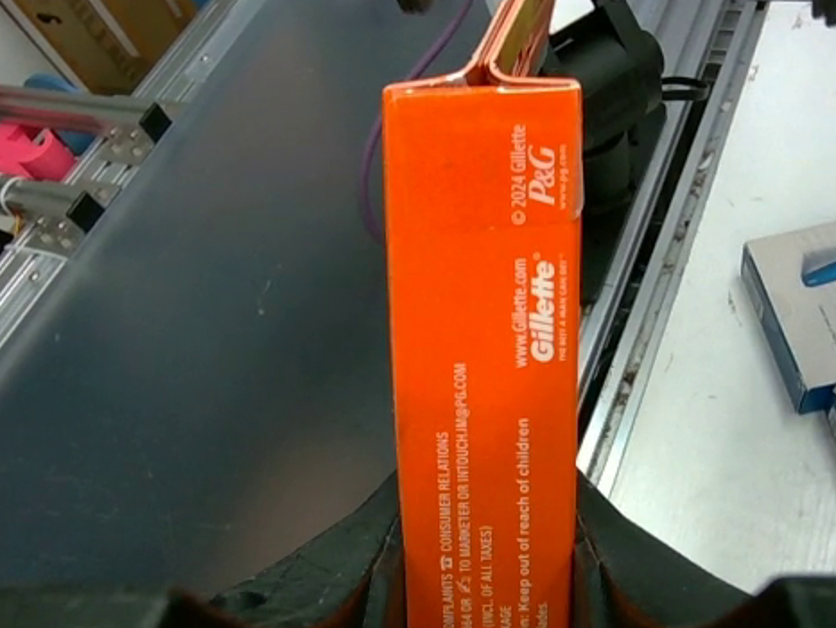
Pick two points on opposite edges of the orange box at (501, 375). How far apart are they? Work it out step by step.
Real size ≈ 2.3 cm
Opposite edges: (394, 377), (575, 374)
Size in pixels = √((575 − 394)² + (377 − 374)²) = 181 px
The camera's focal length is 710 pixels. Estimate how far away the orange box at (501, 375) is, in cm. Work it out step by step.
Depth = focal length × real size / size in pixels = 710 × 2.3 / 181 = 9.0 cm
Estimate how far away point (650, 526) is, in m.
0.414
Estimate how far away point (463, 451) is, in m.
0.091
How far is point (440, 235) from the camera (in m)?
0.085
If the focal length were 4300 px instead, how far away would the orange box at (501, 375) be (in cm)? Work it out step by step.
Depth = focal length × real size / size in pixels = 4300 × 2.3 / 181 = 54.6 cm
